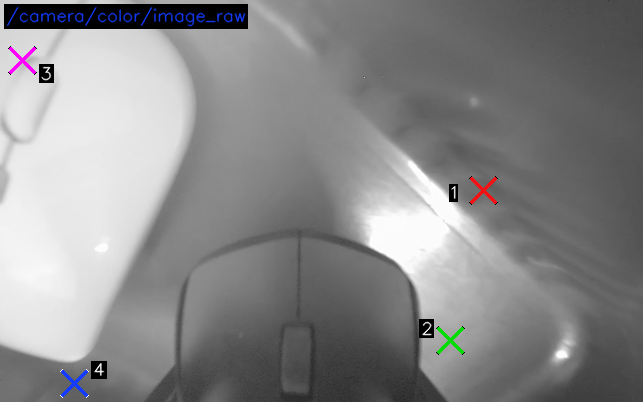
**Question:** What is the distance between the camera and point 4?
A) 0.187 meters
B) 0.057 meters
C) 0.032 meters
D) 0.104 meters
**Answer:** D

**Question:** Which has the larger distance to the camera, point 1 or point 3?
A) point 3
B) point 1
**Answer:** B

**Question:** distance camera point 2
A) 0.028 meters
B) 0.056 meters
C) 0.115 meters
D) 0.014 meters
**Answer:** C

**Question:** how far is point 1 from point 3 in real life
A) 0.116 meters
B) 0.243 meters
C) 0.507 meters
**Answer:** A

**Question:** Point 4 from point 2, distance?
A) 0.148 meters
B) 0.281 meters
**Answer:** A

